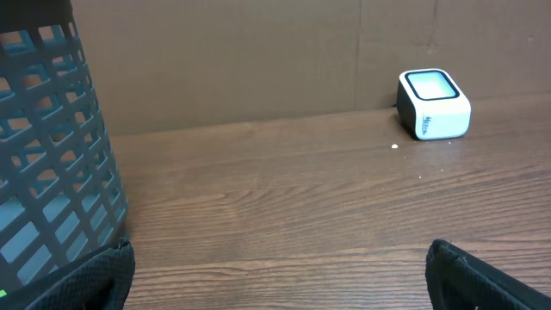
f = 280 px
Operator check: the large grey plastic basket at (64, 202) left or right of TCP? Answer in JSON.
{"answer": "left"}
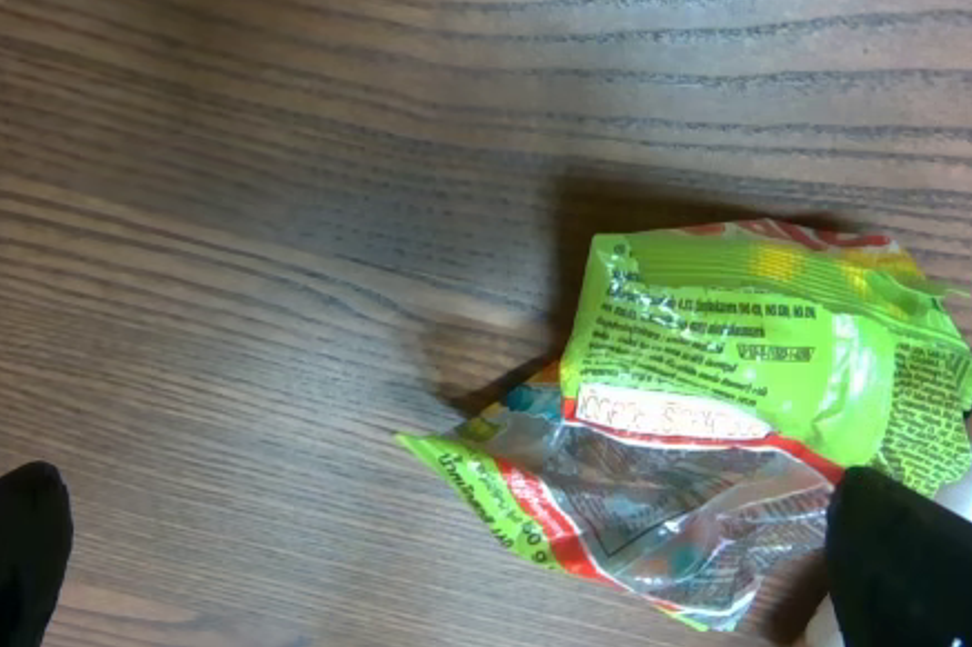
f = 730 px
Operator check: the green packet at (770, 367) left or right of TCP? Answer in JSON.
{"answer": "right"}
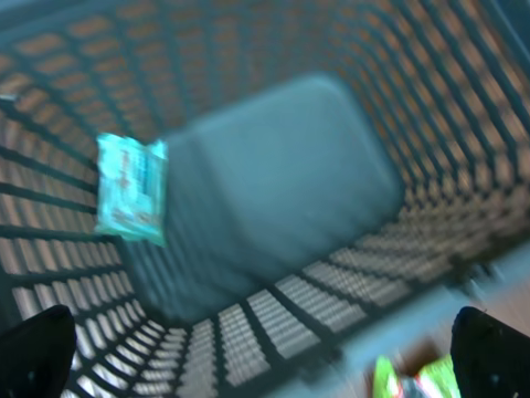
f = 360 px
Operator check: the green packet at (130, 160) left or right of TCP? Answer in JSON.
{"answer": "left"}
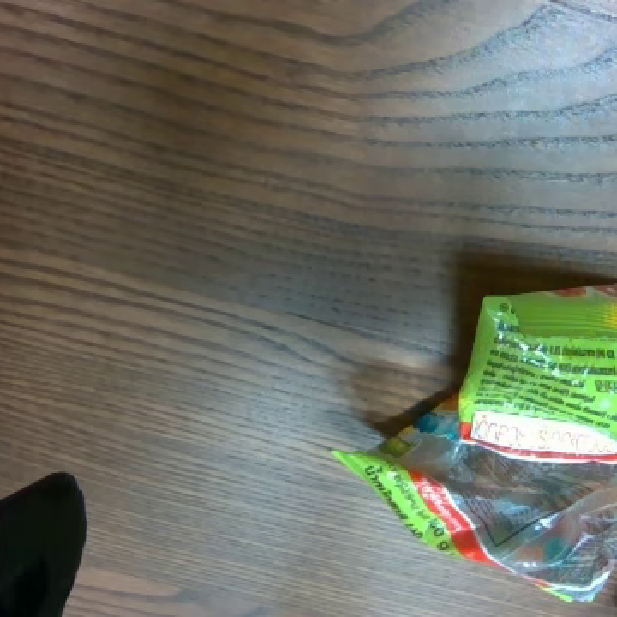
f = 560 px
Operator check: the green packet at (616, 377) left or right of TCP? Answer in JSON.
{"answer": "right"}
